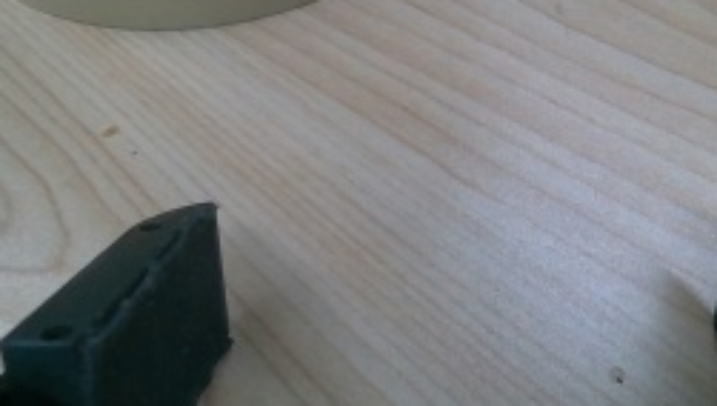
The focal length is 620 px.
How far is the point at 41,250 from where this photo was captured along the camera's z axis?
0.11m

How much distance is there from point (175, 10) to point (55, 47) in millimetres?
28

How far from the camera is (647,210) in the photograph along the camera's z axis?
0.350 feet

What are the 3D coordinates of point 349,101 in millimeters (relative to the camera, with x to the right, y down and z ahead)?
(-1, -20, 123)

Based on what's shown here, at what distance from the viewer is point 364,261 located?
107 mm

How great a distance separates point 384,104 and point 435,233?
0.03m

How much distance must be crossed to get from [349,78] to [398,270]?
0.139 feet

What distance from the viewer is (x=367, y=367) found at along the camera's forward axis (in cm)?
9.9

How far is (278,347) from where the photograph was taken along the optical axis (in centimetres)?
10.2

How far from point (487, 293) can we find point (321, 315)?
1.09 inches

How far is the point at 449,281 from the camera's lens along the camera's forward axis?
104 millimetres

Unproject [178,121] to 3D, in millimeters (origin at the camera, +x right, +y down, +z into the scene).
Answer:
(-35, -16, 124)

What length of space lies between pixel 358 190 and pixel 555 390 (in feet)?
0.16

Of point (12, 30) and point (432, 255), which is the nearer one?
point (432, 255)

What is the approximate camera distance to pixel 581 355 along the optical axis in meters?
0.10

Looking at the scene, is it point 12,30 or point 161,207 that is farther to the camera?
point 12,30

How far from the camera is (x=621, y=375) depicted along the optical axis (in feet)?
0.31

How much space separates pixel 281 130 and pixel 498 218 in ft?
0.15

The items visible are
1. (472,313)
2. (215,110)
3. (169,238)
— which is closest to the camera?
(169,238)

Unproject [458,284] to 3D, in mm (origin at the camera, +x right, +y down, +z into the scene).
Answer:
(17, 14, 104)

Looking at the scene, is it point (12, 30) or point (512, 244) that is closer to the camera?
point (512, 244)

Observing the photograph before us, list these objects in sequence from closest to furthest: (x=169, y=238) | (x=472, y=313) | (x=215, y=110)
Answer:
1. (x=169, y=238)
2. (x=472, y=313)
3. (x=215, y=110)

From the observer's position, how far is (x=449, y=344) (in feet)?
0.33
